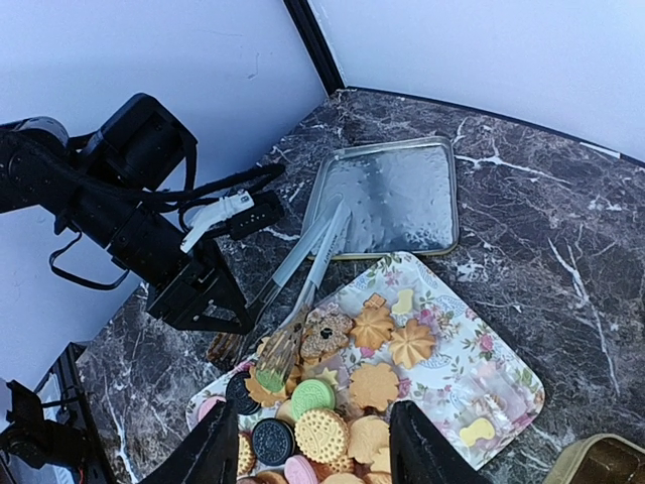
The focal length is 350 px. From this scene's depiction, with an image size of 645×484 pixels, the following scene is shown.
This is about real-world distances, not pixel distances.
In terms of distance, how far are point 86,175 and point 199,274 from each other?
11.8 centimetres

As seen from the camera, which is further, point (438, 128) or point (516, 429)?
point (438, 128)

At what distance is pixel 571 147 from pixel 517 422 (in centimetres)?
33.8

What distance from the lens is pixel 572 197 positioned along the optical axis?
0.310 m

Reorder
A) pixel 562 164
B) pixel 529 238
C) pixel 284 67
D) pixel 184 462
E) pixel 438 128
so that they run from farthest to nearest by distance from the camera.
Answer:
pixel 284 67
pixel 438 128
pixel 562 164
pixel 529 238
pixel 184 462

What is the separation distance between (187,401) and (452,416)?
0.282 m

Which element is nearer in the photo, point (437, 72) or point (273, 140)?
point (437, 72)

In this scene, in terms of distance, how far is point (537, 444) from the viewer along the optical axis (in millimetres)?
203

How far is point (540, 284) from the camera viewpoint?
278 millimetres

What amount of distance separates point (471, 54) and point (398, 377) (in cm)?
43.1

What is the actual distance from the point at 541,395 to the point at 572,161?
28.6 centimetres

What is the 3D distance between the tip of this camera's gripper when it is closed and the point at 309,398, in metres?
0.204

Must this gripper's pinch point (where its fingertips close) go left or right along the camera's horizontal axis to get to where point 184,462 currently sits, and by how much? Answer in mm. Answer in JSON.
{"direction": "left", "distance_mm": 28}

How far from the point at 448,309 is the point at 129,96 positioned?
19.94 inches

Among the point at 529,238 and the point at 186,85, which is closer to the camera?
the point at 529,238

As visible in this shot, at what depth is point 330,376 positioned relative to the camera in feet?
0.959

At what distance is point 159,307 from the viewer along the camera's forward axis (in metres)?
0.261

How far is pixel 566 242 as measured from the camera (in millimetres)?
287

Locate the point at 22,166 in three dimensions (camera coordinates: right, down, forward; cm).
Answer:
(-19.8, -5.2, 17.3)

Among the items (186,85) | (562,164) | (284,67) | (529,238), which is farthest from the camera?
(284,67)

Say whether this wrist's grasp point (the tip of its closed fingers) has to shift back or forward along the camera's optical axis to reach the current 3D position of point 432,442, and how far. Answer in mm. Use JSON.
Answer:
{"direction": "back", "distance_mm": 25}

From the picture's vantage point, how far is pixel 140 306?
0.481 meters

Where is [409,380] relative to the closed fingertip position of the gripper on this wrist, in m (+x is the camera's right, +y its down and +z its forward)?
(0.084, 0.068, 0.183)

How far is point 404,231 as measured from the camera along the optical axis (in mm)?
372

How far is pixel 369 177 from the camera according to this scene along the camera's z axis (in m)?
0.444

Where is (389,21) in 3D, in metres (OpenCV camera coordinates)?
(0.120, -0.347, 0.458)

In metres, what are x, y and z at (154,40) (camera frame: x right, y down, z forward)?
(-0.239, -0.304, 0.422)
